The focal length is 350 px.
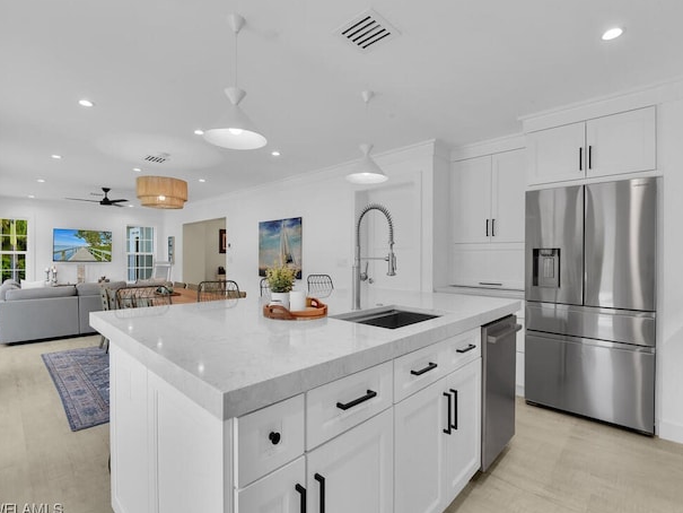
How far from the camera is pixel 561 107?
9.73 ft

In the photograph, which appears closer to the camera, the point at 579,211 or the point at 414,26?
the point at 414,26

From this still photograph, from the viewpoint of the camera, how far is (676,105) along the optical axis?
253cm

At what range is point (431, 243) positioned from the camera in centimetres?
390

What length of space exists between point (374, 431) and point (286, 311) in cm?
63

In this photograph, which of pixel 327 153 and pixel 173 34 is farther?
pixel 327 153

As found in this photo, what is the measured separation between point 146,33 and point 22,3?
21.4 inches

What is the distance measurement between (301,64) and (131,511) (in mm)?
2498

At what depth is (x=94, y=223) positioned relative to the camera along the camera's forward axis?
864 cm

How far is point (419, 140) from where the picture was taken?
12.9ft

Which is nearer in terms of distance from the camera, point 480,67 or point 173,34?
point 173,34

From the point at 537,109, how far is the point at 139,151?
4.25 m

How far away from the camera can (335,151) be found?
14.3 feet

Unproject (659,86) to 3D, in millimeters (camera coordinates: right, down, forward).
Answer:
(2287, -1221, 2570)

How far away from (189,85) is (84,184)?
4.99 metres

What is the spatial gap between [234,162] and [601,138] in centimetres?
405

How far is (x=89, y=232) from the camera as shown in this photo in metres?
8.54

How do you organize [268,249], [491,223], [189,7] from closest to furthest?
[189,7] < [491,223] < [268,249]

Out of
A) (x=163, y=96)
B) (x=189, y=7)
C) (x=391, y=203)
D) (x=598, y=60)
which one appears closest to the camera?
(x=189, y=7)

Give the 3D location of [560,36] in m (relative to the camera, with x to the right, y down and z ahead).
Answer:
(1.26, -1.27, 2.05)

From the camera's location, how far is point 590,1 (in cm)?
176

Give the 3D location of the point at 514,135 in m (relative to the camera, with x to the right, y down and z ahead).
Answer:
(1.77, -1.25, 3.66)

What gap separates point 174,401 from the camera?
3.40 ft
